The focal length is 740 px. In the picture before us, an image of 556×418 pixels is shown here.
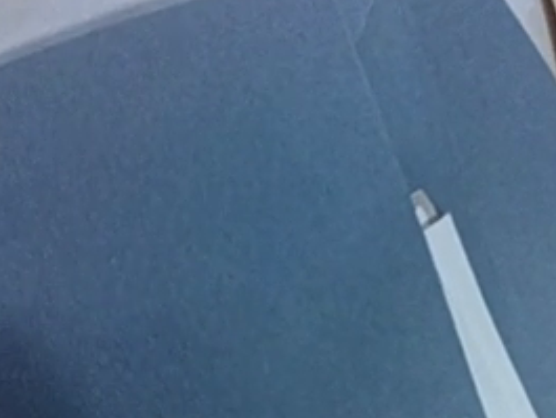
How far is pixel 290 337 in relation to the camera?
0.361ft

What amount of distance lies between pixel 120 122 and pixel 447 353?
6.8cm

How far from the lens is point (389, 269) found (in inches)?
4.83

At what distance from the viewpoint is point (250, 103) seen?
114 mm

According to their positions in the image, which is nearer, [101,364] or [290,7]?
[101,364]

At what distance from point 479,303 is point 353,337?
3.0cm

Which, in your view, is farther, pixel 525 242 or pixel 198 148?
pixel 525 242

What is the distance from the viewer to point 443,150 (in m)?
0.134

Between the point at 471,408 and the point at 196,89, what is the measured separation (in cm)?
7.3

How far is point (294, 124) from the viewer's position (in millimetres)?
117

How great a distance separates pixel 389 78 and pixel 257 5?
0.092 ft

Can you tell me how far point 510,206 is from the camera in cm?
14.2

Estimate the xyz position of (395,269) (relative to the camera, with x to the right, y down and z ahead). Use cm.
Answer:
(2.0, 1.0, 12.3)

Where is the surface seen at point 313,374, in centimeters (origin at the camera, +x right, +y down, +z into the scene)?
(0.5, 2.5, 11.1)

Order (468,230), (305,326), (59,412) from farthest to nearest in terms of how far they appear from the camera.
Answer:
(468,230)
(305,326)
(59,412)

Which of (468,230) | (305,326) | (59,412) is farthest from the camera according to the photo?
(468,230)

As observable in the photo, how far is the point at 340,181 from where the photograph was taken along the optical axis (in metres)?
0.120

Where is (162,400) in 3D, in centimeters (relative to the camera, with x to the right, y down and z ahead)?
(-1.6, 2.5, 9.7)

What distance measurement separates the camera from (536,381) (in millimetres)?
137

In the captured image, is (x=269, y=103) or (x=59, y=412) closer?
(x=59, y=412)

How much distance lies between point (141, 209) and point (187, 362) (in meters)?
0.022

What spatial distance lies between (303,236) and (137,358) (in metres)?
0.033

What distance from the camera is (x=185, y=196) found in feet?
0.346
